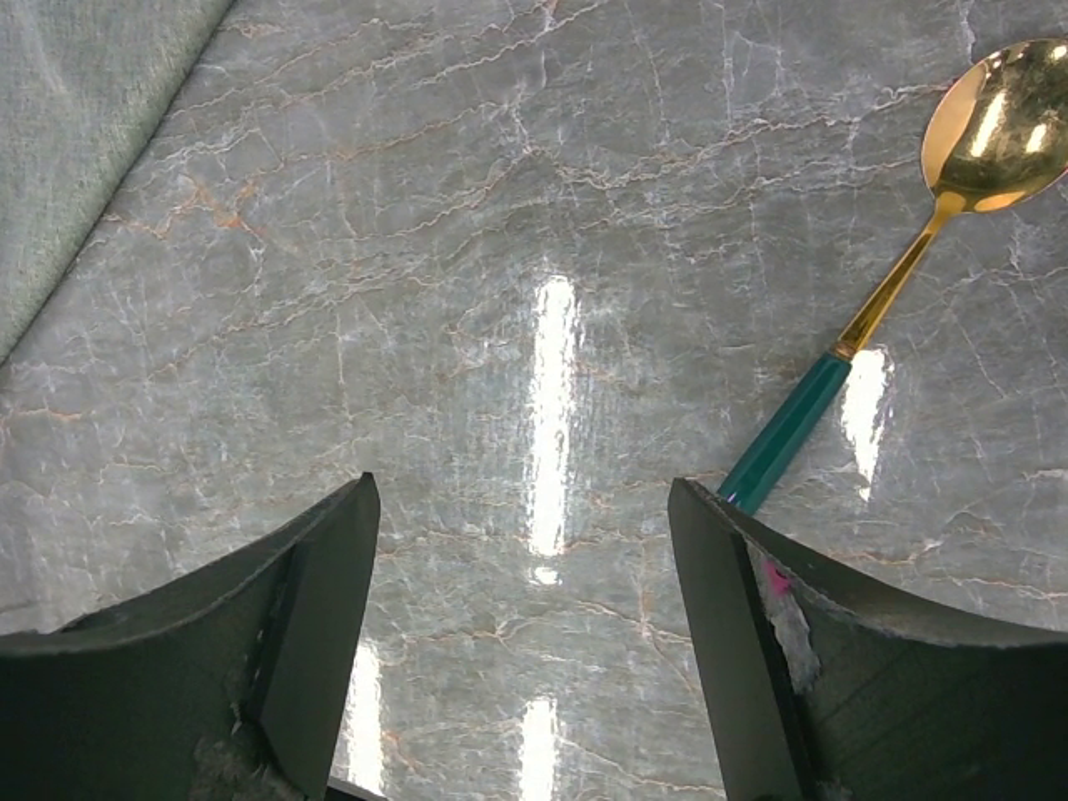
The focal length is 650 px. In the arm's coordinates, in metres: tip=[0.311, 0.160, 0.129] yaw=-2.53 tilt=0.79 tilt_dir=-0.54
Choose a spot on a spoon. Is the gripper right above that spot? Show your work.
Spoon: at (995, 141)
Going straight down, the gripper lands at: (638, 409)
Gap right in the image ≈ 0.106 m
Gap up in the image ≈ 0.086 m
Image right, in the arm's axes = (cos(yaw), sin(yaw)) = (cos(-2.53), sin(-2.53)) = (-0.819, -0.574)
Image up, in the arm's axes = (-sin(yaw), cos(yaw)) = (0.574, -0.819)
Move = gap right × image right + gap up × image up = 0.106 × (-0.819, -0.574) + 0.086 × (0.574, -0.819) = (-0.037, -0.131) m
Goal = tip + move = (0.311, 0.160) + (-0.037, -0.131) = (0.274, 0.029) m
Length of the move = √((-0.037)² + (-0.131)²) = 0.136 m
Lined up (within 0.02 m)? 0.136 ≥ 0.02, so no
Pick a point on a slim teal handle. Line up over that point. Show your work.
Slim teal handle: at (761, 466)
Going straight down, the gripper lands at: (638, 409)
Gap right in the image ≈ 0.047 m
Gap up in the image ≈ -0.016 m
Image right, in the arm's axes = (cos(yaw), sin(yaw)) = (cos(-2.53), sin(-2.53)) = (-0.819, -0.574)
Image up, in the arm's axes = (-sin(yaw), cos(yaw)) = (0.574, -0.819)
Move = gap right × image right + gap up × image up = 0.047 × (-0.819, -0.574) + (-0.016) × (0.574, -0.819) = (-0.048, -0.014) m
Goal = tip + move = (0.311, 0.160) + (-0.048, -0.014) = (0.263, 0.146) m
Length of the move = √((-0.048)² + (-0.014)²) = 0.050 m
Already lined up (within 0.02 m)? 0.050 ≥ 0.02, so no
